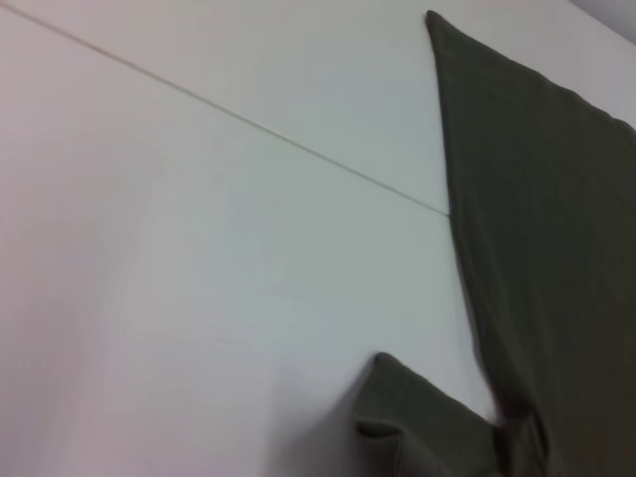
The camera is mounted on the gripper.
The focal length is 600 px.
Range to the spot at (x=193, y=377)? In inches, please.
It's 9.6 in away.

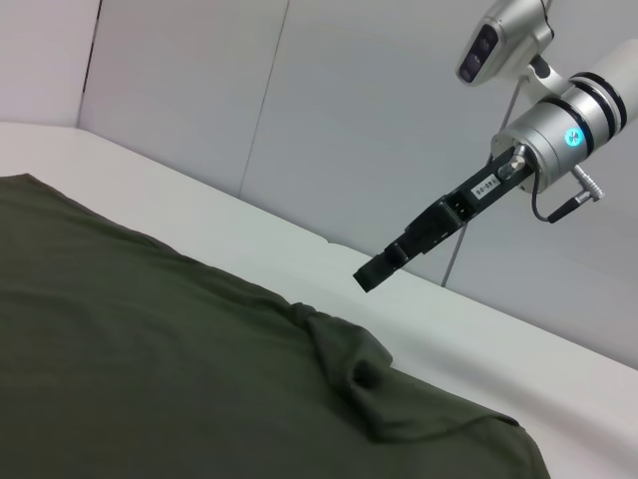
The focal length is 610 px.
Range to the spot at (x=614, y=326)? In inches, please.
It's 31.3 in away.

